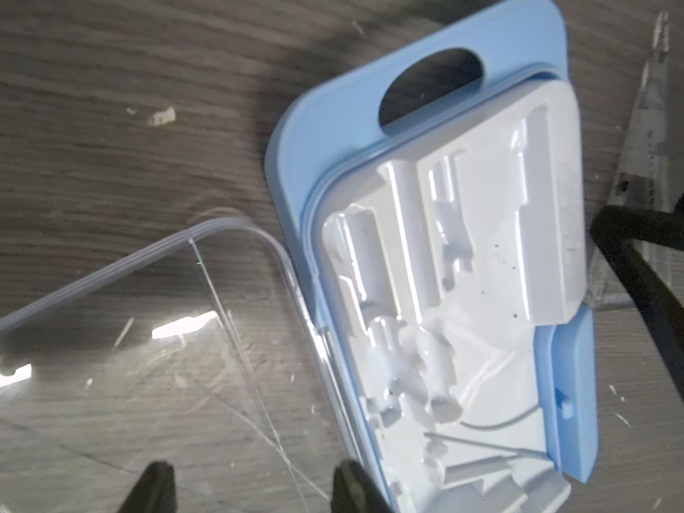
sensor-to-blue case at (x=340, y=143) distance: 117 millimetres
larger camera distance point (x=13, y=335) or point (x=313, y=381): point (x=313, y=381)
estimated depth of point (x=331, y=260): 119 millimetres
estimated depth of point (x=81, y=69): 90 millimetres
